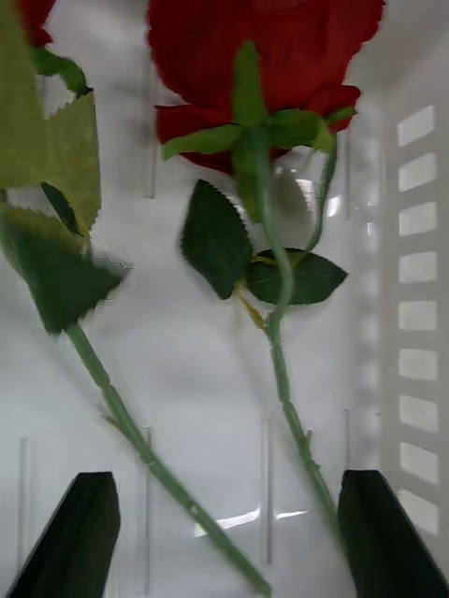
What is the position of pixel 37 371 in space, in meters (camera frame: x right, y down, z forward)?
(-0.077, 0.030, 0.155)

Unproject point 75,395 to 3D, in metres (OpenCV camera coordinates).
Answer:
(-0.063, 0.042, 0.159)

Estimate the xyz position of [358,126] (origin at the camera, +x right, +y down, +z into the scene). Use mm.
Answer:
(81, -101, 213)

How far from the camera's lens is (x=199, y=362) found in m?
0.173

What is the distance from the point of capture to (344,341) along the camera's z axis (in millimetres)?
204

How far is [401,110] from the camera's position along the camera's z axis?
201mm

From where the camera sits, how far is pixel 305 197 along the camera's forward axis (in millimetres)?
202

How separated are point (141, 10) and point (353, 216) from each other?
148mm

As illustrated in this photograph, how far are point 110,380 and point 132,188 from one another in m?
0.089

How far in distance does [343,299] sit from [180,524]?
141 mm

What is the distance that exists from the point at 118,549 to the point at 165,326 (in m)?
0.102

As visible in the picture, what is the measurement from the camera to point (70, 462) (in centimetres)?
15.8

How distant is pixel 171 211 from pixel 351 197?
4.13 inches

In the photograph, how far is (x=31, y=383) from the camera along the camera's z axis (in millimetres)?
154

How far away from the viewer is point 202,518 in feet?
0.569

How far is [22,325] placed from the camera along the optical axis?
0.155 m

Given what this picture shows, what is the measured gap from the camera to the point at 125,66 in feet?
0.566

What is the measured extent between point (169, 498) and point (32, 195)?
0.493 feet
